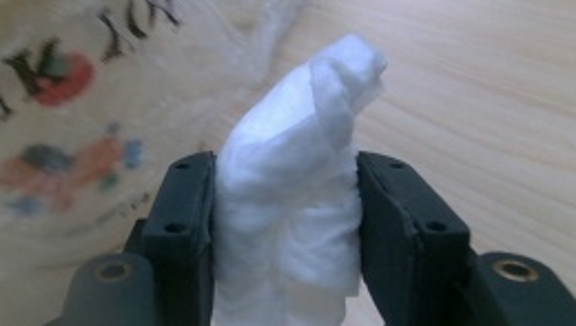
Q1. how far is it the crumpled white tissue at pixel [291, 218] to pixel [273, 3]
[m] Just the number.
A1. 0.22

Q2. camera-to-pixel [477, 143] minus camera-to-pixel [78, 21]? [m] Just the number.
A2. 0.09

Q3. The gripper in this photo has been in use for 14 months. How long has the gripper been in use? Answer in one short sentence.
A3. The gripper has been in use for 14 months.

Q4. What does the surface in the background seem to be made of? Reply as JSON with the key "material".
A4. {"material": "wood"}

Q5. camera to the crumpled white tissue at pixel [291, 218] distance pls
[m] Just the number.
A5. 0.10

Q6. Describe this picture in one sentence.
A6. Two dark gripper fingers hold a crumpled white tissue or cloth above a pale wood-look surface, with a printed see-through bag on the left.

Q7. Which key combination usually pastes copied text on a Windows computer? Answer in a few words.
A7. Ctrl and V

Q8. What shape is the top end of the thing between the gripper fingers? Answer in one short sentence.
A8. It narrows to a bent, blunt tip.

